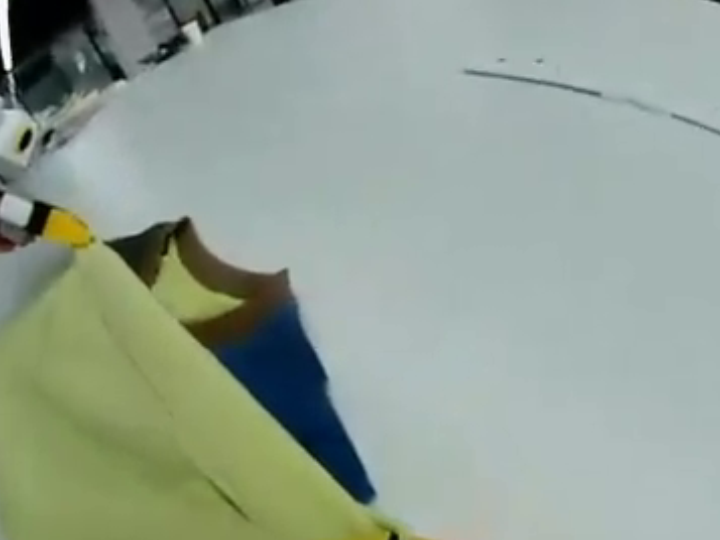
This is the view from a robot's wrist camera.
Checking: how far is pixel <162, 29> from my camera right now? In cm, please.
About 481.3 cm
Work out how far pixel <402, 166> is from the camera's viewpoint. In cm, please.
About 24.9 cm
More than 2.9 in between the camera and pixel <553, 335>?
Yes
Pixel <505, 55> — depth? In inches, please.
About 13.5 in
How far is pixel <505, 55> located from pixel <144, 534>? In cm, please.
About 42.9 cm
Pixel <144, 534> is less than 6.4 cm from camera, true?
No
